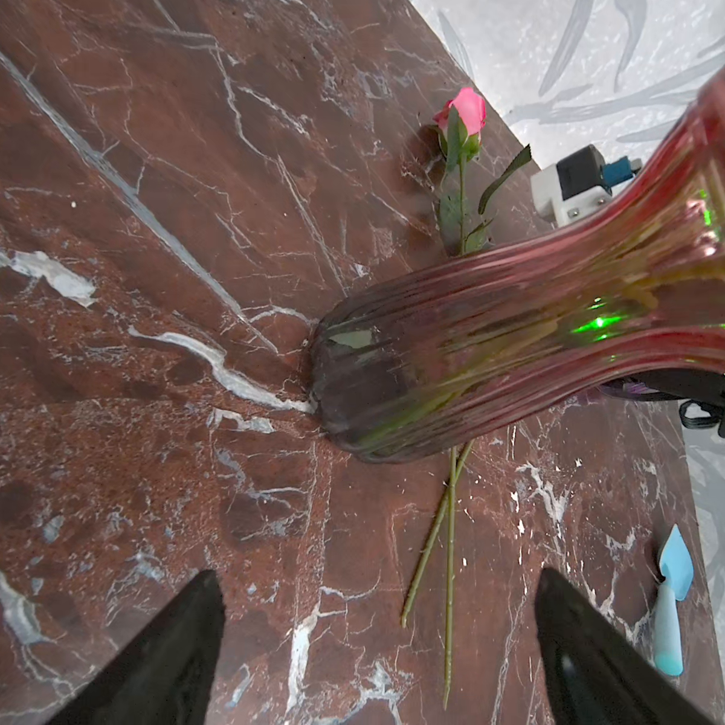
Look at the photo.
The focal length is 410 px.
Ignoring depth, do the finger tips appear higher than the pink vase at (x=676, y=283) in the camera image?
no
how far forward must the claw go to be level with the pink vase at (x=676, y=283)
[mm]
51
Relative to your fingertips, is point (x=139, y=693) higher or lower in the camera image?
lower
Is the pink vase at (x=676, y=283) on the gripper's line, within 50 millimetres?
no
